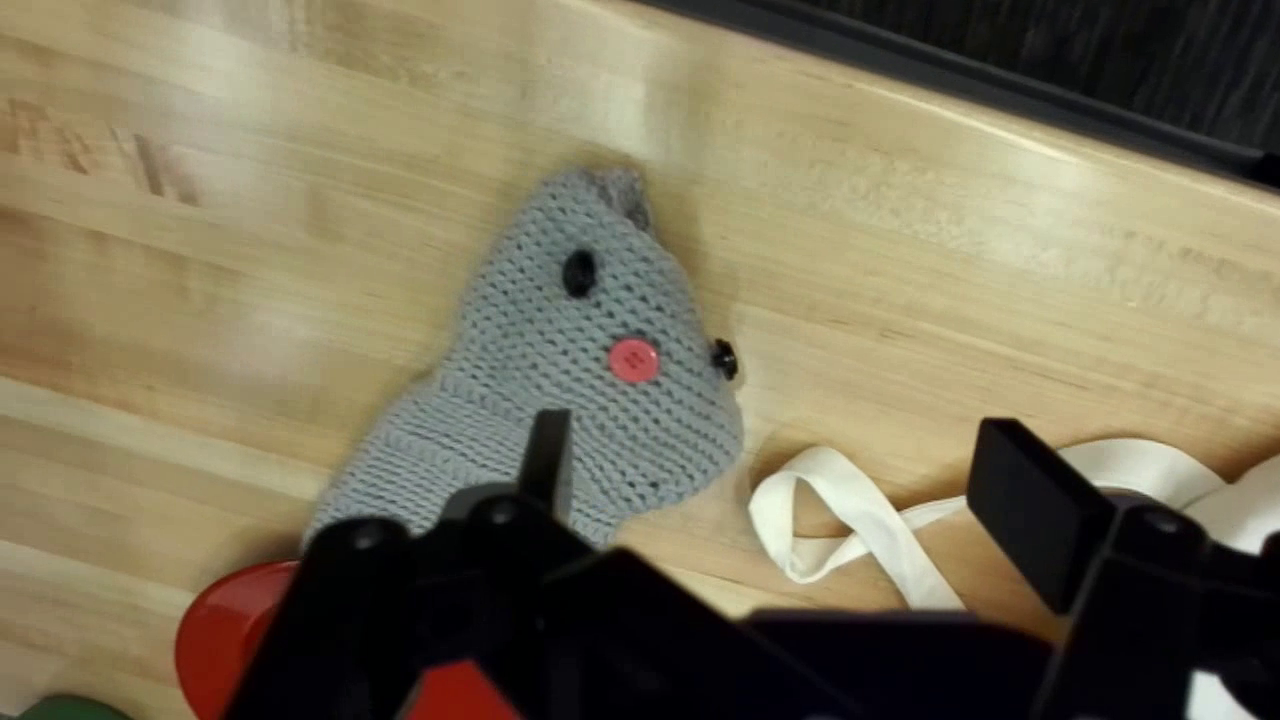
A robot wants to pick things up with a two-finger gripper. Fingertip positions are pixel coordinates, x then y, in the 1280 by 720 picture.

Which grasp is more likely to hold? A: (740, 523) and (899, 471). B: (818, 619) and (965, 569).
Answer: A

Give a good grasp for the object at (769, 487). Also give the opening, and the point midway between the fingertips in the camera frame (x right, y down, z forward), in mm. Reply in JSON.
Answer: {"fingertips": [[752, 537], [900, 478]], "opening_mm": 80, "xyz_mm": [90, 73, 360]}

